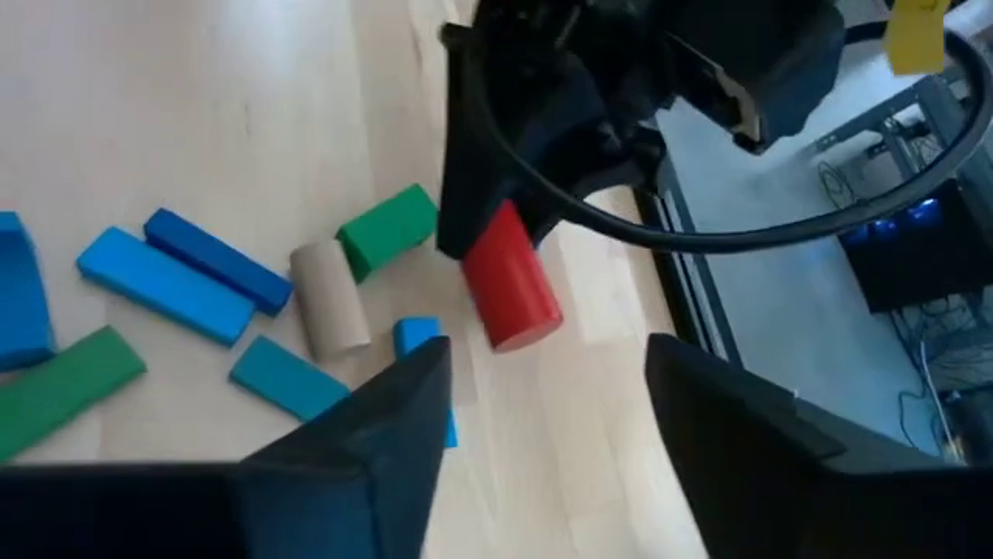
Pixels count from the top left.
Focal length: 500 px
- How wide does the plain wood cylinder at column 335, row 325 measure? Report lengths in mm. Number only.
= 31
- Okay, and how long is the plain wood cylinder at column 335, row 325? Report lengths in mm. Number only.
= 61
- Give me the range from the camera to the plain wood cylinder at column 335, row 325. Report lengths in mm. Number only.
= 263
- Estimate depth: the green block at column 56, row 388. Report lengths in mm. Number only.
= 208
